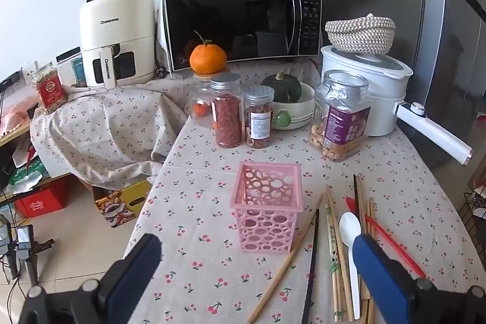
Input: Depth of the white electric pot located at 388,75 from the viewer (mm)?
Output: roughly 368 millimeters
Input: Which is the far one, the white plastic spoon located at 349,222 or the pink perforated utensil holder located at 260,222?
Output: the white plastic spoon
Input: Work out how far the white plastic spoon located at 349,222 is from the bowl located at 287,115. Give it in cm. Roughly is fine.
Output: roughly 24 centimeters
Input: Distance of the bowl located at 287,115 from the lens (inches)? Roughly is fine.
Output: roughly 17 inches
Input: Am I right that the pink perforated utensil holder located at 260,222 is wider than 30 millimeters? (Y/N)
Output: Y
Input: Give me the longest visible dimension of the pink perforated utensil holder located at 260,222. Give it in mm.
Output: roughly 114 millimeters
